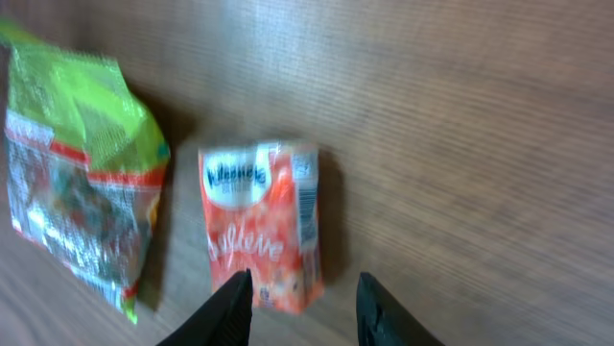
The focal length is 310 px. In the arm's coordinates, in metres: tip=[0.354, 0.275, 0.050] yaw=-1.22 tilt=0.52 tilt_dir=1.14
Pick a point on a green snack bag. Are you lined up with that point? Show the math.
Green snack bag: pixel (88, 154)
Where the gripper would land: (351, 236)
Gap right in the picture ≈ -0.165 m
Gap up in the picture ≈ 0.038 m
Picture right, in the arm's axes = (cos(yaw), sin(yaw)) = (cos(-1.22), sin(-1.22)) = (0.344, -0.939)
Picture up, in the arm's axes = (-sin(yaw), cos(yaw)) = (0.939, 0.344)
Move = gap right × picture right + gap up × picture up = -0.165 × (0.344, -0.939) + 0.038 × (0.939, 0.344) = (-0.021, 0.168) m
Target = tip + move = (0.354, 0.275) + (-0.021, 0.168) = (0.333, 0.443) m
Distance to move = √((-0.021)² + 0.168²) = 0.169 m
Lined up (within 0.02 m)? 0.169 ≥ 0.02, so no
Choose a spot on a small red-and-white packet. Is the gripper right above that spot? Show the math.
Small red-and-white packet: pixel (259, 178)
Where the gripper would land: (351, 236)
Gap right in the picture ≈ -0.032 m
Gap up in the picture ≈ 0.029 m
Picture right, in the arm's axes = (cos(yaw), sin(yaw)) = (cos(-1.22), sin(-1.22)) = (0.344, -0.939)
Picture up, in the arm's axes = (-sin(yaw), cos(yaw)) = (0.939, 0.344)
Move = gap right × picture right + gap up × picture up = -0.032 × (0.344, -0.939) + 0.029 × (0.939, 0.344) = (0.016, 0.040) m
Target = tip + move = (0.354, 0.275) + (0.016, 0.040) = (0.370, 0.315) m
Distance to move = √(0.016² + 0.040²) = 0.043 m
Lined up (within 0.02 m)? 0.043 ≥ 0.02, so no
